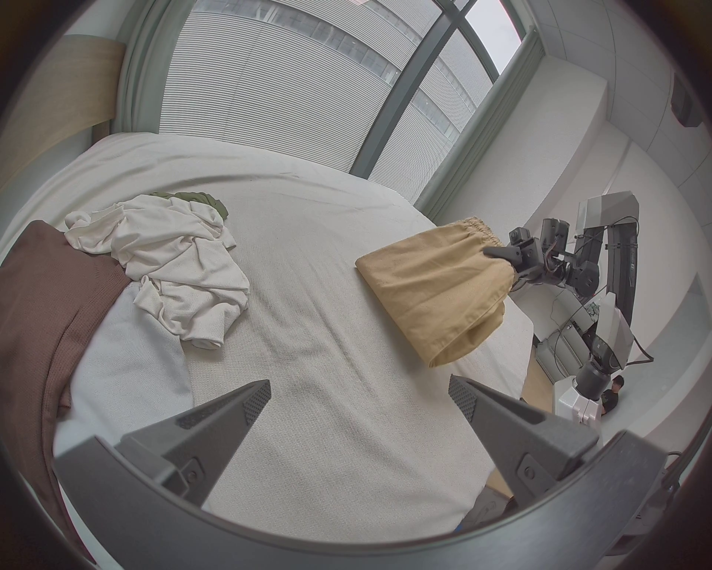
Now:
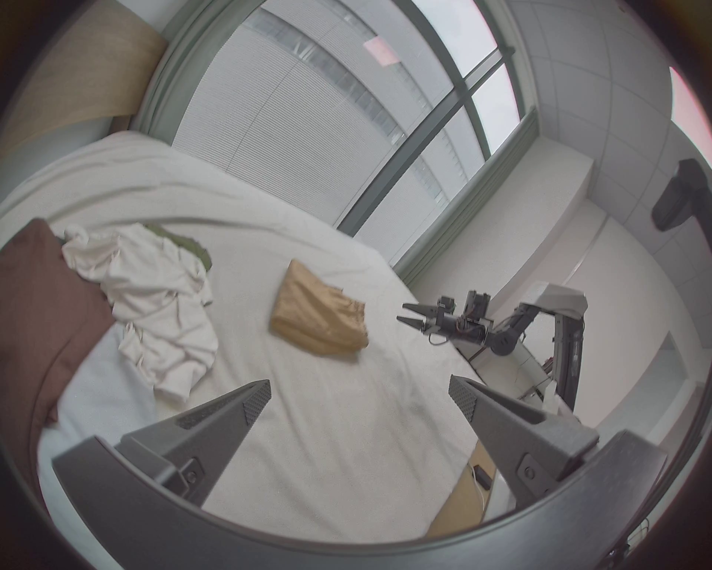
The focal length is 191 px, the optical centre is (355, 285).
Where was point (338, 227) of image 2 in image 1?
[350, 172]
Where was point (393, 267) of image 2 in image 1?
[414, 204]
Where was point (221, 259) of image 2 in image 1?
[237, 208]
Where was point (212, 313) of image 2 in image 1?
[237, 255]
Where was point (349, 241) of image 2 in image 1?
[364, 182]
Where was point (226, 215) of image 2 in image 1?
[232, 171]
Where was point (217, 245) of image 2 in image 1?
[229, 197]
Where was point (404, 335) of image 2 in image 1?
hidden
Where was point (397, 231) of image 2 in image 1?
[413, 165]
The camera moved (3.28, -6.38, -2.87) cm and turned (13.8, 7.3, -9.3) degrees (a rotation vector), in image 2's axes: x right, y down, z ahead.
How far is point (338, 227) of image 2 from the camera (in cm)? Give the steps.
In image 1: (350, 172)
Lens distortion: too large to triangulate
Depth: about 156.1 cm
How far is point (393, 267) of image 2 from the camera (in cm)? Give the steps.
In image 1: (414, 204)
Lens distortion: small
With the camera's turn undone = (414, 204) rotated by (-13.8, -7.3, 9.3) degrees = (393, 263)
Disparity in y = 263 - 267 = -4 px, too small to triangulate
Depth: about 198.6 cm
